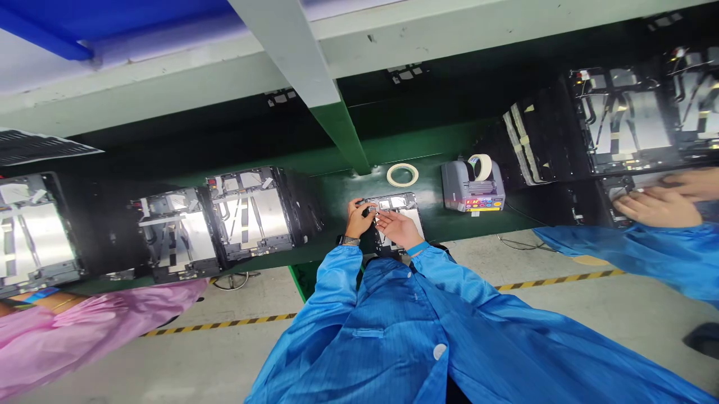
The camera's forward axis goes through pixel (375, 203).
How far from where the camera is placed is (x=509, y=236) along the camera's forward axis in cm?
129.2

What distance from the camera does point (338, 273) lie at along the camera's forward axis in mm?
413

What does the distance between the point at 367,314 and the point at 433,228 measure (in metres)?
0.375

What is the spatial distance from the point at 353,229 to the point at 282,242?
0.179 metres

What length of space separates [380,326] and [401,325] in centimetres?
3.4

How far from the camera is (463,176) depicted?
1.519 ft

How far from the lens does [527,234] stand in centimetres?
128.8

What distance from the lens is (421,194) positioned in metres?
0.586

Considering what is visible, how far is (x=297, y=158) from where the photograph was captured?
0.690 metres

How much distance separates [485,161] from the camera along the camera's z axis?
0.429 meters

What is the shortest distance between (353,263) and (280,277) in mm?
1361

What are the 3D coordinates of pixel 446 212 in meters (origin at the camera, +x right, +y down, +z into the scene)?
(0.234, 0.038, 0.583)

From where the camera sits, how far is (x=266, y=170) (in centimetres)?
37.8

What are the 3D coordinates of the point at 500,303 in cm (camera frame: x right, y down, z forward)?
(22.4, 23.8, 31.6)

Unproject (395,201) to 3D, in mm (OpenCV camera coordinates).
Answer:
(60, -9, 542)

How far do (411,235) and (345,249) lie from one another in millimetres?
173

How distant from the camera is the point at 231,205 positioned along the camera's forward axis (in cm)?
38.2

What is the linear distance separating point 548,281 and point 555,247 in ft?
2.746
